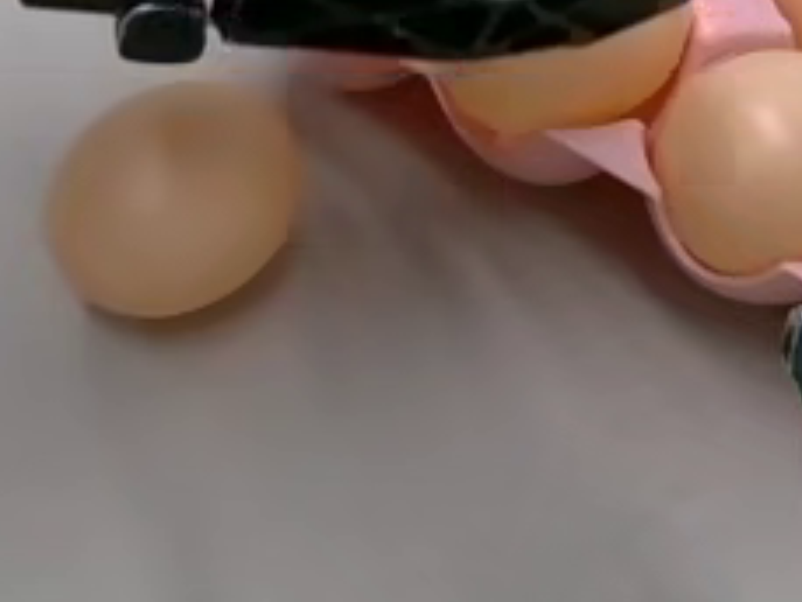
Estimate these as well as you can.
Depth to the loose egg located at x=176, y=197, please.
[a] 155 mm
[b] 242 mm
[b]
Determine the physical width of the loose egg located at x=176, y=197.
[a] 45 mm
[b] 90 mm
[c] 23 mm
[a]
